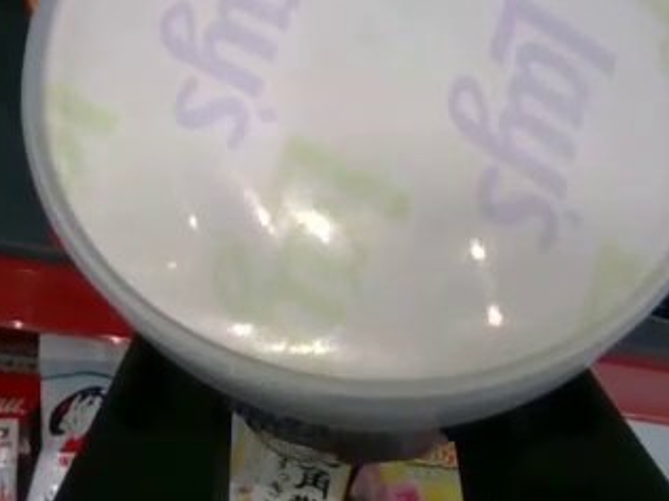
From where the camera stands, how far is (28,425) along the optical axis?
713 mm

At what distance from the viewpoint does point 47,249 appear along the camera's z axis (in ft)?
1.242

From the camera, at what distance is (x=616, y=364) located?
1.409 feet

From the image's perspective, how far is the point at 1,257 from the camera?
1.224 ft

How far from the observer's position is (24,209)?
0.404 metres

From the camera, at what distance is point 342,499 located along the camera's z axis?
0.755 m

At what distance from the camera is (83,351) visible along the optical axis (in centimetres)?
75.6

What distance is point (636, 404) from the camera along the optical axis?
441 mm

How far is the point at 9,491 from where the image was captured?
0.679 metres
